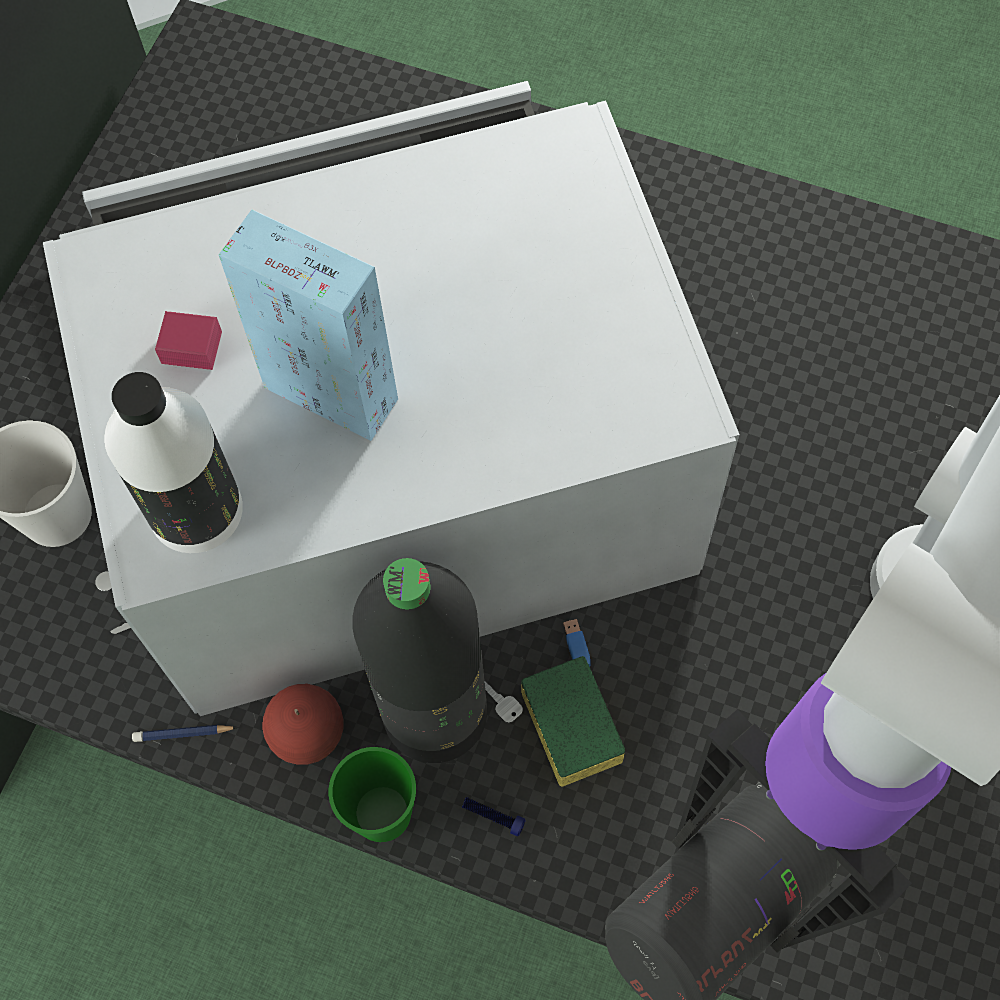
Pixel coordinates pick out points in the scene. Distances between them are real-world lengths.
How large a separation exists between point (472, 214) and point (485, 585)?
28.8 centimetres

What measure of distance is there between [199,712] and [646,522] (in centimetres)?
41.0

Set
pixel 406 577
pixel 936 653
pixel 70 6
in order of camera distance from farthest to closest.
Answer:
pixel 70 6
pixel 406 577
pixel 936 653

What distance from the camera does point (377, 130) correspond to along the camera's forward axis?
1420 mm

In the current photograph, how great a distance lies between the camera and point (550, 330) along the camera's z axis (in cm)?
111.7

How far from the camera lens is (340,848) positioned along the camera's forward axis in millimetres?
1977

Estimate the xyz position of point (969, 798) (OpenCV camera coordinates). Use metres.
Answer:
(0.383, 0.243, 1.233)

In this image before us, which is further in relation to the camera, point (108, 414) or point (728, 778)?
point (108, 414)

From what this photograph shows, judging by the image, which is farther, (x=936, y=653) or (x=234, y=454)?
(x=234, y=454)

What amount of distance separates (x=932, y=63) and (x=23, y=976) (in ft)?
6.369

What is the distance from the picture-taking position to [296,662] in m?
1.225

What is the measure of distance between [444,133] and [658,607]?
1.636ft

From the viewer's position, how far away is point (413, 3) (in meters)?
2.549

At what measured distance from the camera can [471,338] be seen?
1.116 metres

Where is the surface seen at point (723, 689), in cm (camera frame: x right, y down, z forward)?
(18.8, 16.0, 127.5)

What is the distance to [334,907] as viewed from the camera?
1946 mm

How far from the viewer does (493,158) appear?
118.1cm
